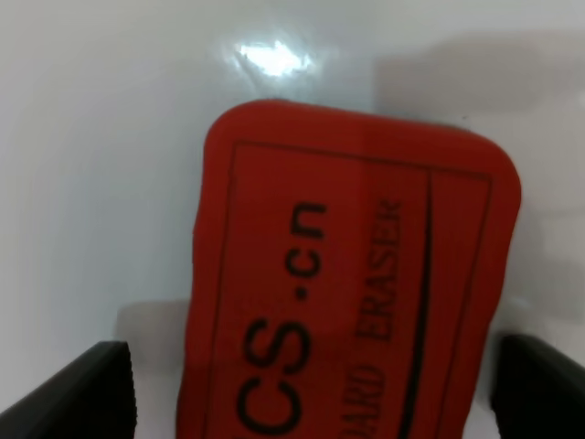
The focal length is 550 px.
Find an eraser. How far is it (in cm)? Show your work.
Location: (347, 274)
Opposite edges: (194, 265), (498, 303)
Size in the image = √((498 − 194)² + (303 − 265)²) = 306 px
Physical size ≈ 5.5 cm
Depth = focal length × physical size / size in the image = 550 × 5.5 / 306 = 9.9 cm
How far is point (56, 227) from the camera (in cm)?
12.9
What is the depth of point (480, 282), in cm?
9.9
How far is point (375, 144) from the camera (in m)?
0.10
